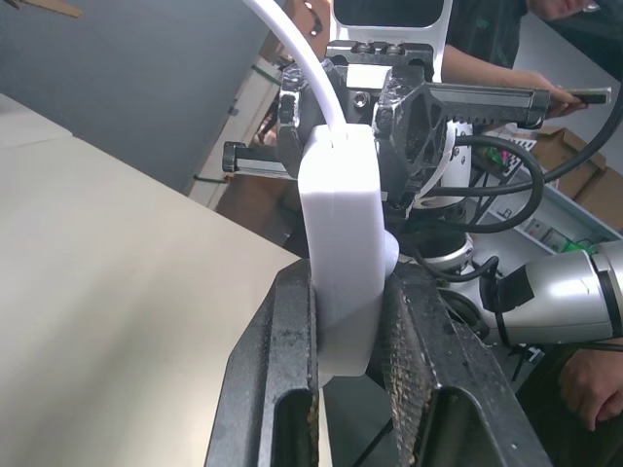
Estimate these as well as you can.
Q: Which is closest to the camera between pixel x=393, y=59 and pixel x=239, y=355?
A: pixel x=239, y=355
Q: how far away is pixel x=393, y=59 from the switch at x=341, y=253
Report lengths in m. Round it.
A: 0.09 metres
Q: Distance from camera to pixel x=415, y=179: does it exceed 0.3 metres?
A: no
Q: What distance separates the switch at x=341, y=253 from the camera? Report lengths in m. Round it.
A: 0.07 metres
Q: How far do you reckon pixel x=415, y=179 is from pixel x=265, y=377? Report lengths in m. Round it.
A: 0.07 metres
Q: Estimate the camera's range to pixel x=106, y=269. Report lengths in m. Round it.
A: 0.34 metres
